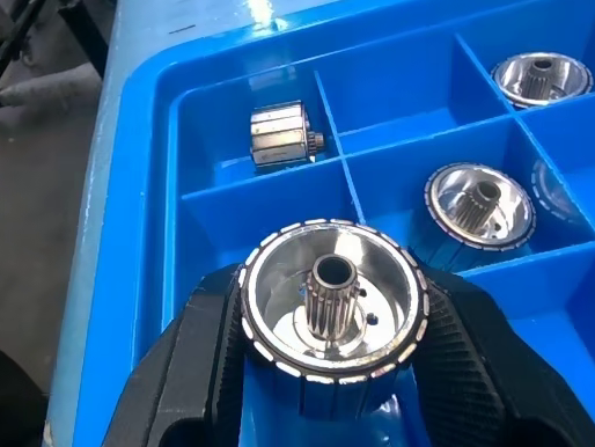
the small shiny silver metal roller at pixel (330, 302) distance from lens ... 8cm
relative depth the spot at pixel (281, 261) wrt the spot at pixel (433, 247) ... -5cm
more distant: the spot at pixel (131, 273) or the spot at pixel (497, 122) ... The spot at pixel (497, 122)
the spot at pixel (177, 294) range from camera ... 12cm
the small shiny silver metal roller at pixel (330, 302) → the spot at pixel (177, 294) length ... 5cm
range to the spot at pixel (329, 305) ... 8cm
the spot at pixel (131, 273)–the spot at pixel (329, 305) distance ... 5cm
